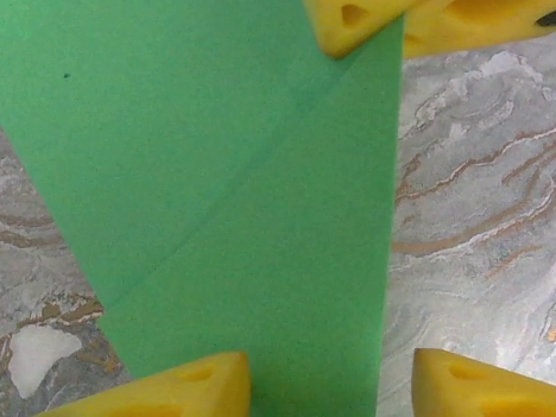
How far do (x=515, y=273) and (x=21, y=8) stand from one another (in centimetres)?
18.9

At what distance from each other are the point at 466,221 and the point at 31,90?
0.491 ft

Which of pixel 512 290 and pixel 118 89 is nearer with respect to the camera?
pixel 512 290

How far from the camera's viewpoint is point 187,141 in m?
0.143

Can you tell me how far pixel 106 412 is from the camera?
0.229ft

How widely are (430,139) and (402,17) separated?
0.076 metres

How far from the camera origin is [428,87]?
14.4cm

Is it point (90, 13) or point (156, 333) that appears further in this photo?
point (90, 13)

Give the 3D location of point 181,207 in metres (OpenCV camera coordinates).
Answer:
(-0.028, 0.000, 0.140)

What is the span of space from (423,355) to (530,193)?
0.073m

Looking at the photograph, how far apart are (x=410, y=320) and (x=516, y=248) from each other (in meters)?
0.036

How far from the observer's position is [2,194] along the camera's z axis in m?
0.158

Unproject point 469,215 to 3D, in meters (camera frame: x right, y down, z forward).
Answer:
(0.055, 0.002, 0.130)

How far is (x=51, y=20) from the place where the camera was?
0.169 metres

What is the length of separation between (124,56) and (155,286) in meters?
0.076

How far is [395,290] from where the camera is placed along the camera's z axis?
0.129 meters

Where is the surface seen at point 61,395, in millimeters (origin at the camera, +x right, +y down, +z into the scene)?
(-61, 52, 137)

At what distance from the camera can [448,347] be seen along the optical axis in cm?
12.2

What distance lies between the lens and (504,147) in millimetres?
134

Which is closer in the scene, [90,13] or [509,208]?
[509,208]

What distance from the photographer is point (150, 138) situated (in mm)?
147
